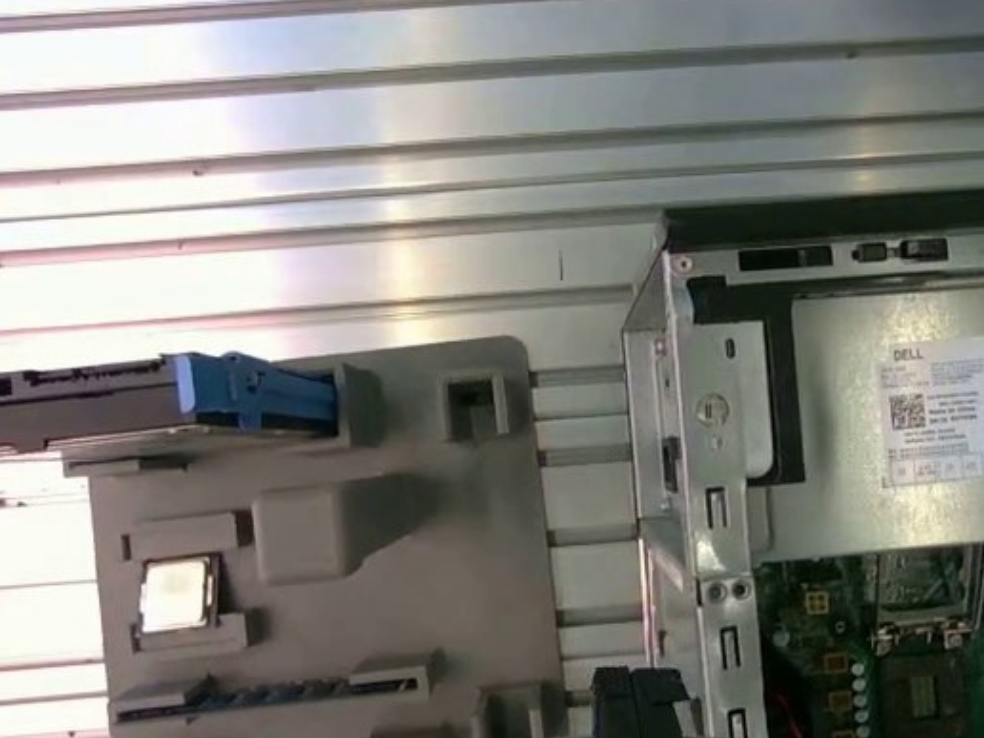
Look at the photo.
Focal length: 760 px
(1) With y measured upward from the image's bottom edge, is the y of the chip near (176, 595) greater than the y of the disk?
Solution: No
(2) With scissors working down from the picture's top, which of the disk or the chip near (176, 595) do they reach first?
Solution: The disk
(3) If the chip near (176, 595) were pushed a little toward the left edge of the frame, would it get farther from the centre?
Solution: Yes
(4) Considering only the disk and the chip near (176, 595), is the chip near (176, 595) in the foreground or the background?
Solution: The background
